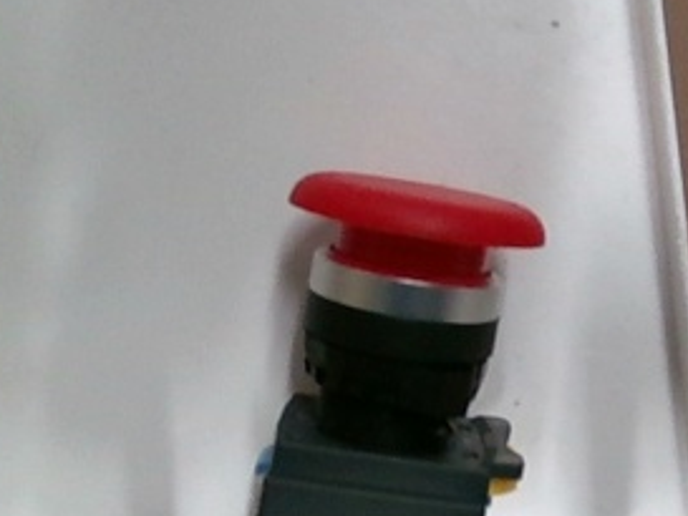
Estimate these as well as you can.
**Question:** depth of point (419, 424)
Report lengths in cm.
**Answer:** Approximately 15.0 cm.

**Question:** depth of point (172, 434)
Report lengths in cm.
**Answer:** Approximately 17.4 cm.

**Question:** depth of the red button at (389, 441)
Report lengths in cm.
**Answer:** Approximately 14.8 cm.

